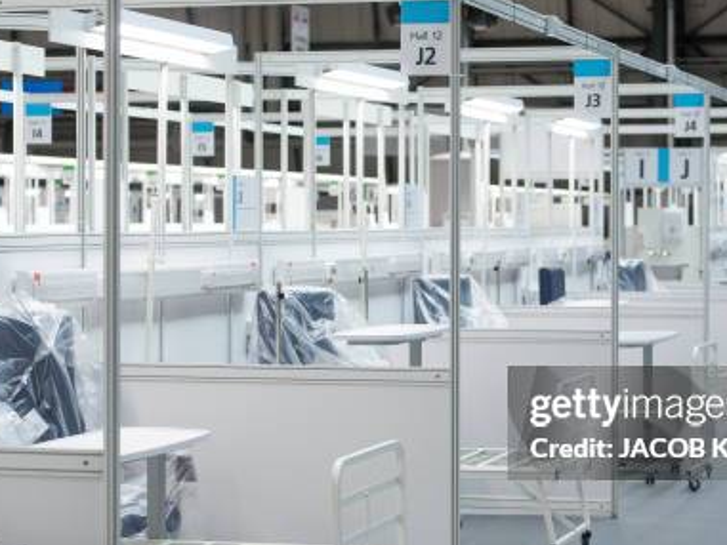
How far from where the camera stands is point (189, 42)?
677cm

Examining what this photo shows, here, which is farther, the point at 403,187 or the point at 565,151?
the point at 565,151

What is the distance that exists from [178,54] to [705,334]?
444 centimetres

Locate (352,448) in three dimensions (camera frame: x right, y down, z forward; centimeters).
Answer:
(-4, 62, 597)

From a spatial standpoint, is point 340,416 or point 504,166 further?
point 504,166

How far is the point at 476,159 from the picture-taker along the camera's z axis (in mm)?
13925

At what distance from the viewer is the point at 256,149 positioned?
9.24m

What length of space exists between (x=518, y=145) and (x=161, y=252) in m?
7.52

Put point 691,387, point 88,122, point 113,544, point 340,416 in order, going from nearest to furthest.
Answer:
point 113,544, point 340,416, point 88,122, point 691,387

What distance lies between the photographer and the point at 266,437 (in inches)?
238

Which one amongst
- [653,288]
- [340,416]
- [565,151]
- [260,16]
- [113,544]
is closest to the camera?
[113,544]

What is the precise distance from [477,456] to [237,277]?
160 cm

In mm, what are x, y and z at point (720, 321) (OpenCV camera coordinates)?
(2578, 351, 12284)

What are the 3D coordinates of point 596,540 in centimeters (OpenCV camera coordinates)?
(106, 122, 776)

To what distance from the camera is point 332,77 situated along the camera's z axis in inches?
339

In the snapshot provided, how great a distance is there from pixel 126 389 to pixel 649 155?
27.9ft

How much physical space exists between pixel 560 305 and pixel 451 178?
154 inches

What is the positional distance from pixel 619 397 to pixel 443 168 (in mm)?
10104

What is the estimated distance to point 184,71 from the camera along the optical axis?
9053 mm

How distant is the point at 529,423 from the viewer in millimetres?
7653

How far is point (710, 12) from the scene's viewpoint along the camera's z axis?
3097cm

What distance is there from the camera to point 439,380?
601cm

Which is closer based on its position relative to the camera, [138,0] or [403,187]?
[138,0]
